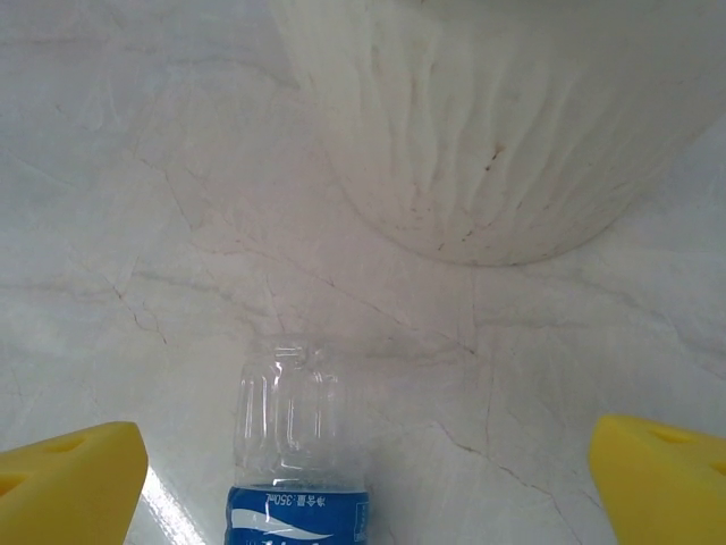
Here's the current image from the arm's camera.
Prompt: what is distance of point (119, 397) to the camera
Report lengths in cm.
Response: Roughly 27.6 cm

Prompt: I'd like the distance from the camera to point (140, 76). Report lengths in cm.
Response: Roughly 38.6 cm

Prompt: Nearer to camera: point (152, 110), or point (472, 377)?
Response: Point (472, 377)

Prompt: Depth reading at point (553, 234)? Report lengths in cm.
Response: Roughly 23.2 cm

